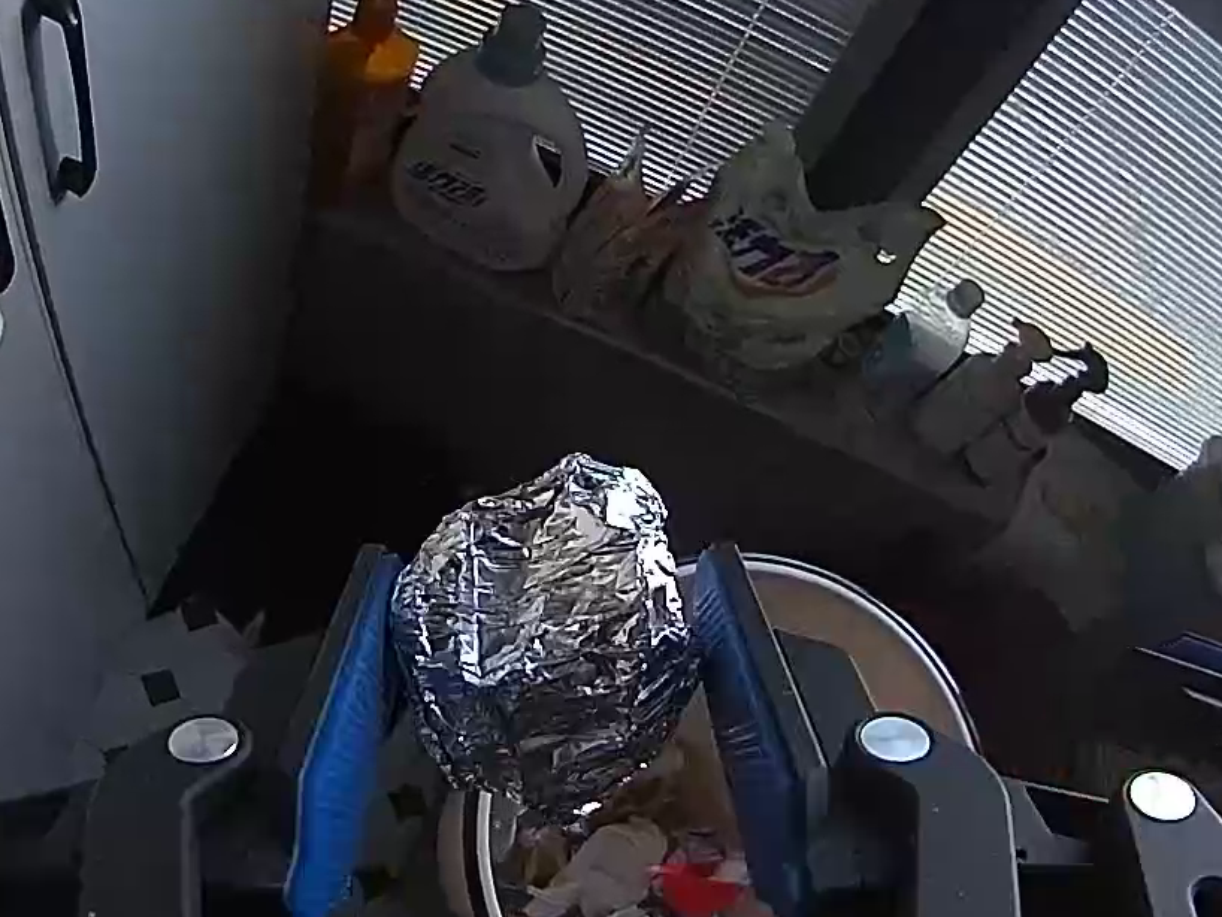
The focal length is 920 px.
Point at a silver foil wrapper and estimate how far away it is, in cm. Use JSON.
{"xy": [540, 611], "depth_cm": 10.7}
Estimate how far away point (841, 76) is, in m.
0.72
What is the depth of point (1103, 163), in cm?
68.2
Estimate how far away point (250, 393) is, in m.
0.92
